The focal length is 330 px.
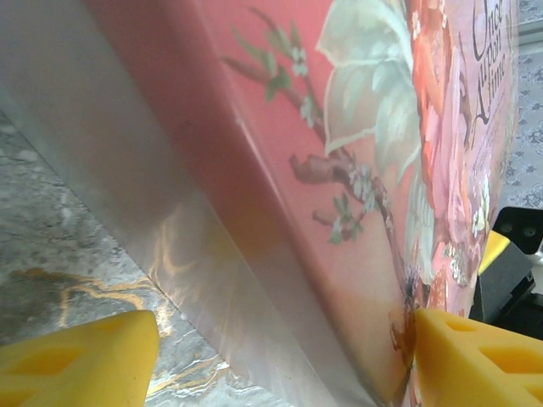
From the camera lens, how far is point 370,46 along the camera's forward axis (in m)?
0.064

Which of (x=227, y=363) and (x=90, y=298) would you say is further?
(x=227, y=363)

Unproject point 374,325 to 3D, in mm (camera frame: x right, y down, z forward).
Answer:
(21, 25, 70)

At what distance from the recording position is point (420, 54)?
0.080 meters

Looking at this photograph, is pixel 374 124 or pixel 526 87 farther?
pixel 526 87

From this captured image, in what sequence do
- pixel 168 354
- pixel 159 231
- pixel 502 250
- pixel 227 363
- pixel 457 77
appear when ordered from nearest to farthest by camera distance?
pixel 159 231 → pixel 457 77 → pixel 168 354 → pixel 227 363 → pixel 502 250

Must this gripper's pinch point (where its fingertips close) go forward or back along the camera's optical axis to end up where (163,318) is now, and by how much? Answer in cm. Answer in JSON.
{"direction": "forward", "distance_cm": 3.5}

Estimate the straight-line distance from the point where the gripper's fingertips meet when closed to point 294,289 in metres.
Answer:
0.037

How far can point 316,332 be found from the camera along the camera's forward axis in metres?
0.068

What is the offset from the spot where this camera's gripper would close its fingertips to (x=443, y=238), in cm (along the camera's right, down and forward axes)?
(5.3, -2.4, 1.4)

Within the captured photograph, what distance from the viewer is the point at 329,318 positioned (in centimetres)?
6.1

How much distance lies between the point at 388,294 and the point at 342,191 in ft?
0.097

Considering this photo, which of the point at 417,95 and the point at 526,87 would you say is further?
the point at 526,87

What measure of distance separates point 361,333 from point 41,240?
90mm

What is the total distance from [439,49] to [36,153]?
116 millimetres

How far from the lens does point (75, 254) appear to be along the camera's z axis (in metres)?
0.102

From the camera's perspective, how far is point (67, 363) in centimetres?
7.1

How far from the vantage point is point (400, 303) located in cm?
8.0

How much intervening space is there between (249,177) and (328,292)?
0.084ft

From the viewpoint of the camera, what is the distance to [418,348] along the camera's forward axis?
0.085 m

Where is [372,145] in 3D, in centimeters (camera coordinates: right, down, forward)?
(2.0, -1.2, 6.7)

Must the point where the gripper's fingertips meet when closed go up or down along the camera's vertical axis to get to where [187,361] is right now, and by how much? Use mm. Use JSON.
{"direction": "down", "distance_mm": 31}

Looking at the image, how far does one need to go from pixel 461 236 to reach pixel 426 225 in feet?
0.138

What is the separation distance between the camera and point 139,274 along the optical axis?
11.8 centimetres

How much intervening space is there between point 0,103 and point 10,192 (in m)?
0.023

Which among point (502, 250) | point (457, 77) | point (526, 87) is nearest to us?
point (457, 77)

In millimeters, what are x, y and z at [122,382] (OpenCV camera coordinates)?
(-35, 41, 75)
